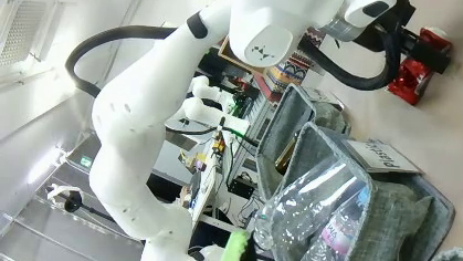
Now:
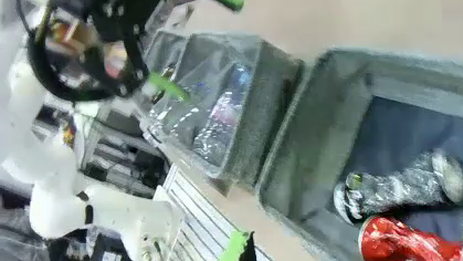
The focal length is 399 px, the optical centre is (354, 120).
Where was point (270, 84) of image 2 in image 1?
[383, 244]
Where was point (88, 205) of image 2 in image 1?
out of view
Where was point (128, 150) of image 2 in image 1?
hidden
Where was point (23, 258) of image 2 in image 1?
hidden
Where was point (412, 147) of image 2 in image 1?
out of view
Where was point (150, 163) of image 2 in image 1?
hidden
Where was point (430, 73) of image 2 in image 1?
out of view
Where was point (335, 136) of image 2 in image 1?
out of view
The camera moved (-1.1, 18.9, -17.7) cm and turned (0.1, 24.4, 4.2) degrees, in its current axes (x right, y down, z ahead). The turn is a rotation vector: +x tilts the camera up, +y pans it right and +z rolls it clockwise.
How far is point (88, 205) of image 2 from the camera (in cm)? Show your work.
Match in image 1: out of view, so can't triangulate
Estimated depth: about 86.1 cm
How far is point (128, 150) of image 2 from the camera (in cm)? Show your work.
Match in image 1: hidden, so can't triangulate
Estimated depth: about 238.9 cm
